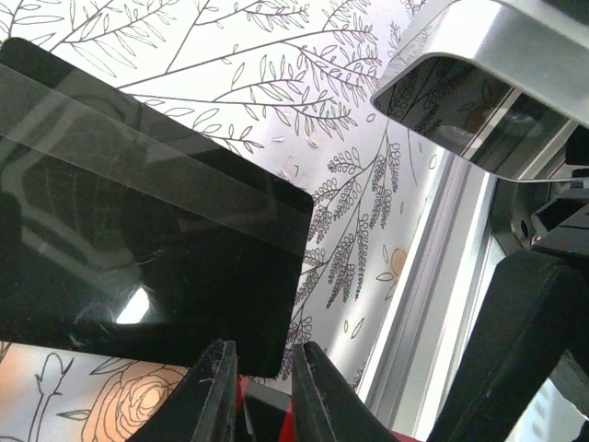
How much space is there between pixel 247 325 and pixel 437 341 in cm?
9.9

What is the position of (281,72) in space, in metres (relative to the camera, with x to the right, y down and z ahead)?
(-0.004, -0.044, 0.117)

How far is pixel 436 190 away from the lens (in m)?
0.177

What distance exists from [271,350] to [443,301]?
0.311ft

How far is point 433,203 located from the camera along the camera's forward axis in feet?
0.571

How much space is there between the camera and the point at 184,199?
93 millimetres

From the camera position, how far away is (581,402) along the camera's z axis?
105mm

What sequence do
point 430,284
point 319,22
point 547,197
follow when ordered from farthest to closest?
point 547,197 > point 430,284 > point 319,22

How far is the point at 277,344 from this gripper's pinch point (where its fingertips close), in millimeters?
16

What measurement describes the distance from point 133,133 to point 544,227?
0.116m

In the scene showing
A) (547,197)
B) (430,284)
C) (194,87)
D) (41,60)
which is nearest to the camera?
(41,60)

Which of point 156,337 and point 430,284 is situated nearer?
point 156,337

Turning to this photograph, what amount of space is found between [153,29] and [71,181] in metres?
0.041

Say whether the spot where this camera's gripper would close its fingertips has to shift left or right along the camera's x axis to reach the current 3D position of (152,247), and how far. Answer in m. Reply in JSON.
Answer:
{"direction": "left", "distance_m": 0.025}

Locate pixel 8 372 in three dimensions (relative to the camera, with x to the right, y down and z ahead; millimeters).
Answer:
(-51, 27, 67)

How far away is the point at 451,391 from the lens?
0.099m

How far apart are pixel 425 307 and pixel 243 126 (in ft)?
0.347

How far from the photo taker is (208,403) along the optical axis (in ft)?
0.210

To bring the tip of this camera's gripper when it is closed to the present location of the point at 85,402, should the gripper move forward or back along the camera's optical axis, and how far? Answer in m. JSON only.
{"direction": "back", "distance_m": 0.020}

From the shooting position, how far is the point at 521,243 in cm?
19.7

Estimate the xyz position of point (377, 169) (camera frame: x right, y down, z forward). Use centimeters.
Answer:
(3.0, -1.9, 14.8)

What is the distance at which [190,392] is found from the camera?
66mm

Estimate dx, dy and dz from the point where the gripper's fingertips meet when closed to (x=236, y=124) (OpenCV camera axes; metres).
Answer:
(-0.009, -0.060, 0.010)

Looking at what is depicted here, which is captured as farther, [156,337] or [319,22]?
[319,22]

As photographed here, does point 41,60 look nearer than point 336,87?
Yes

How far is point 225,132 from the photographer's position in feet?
0.336

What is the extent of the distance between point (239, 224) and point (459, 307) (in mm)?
124
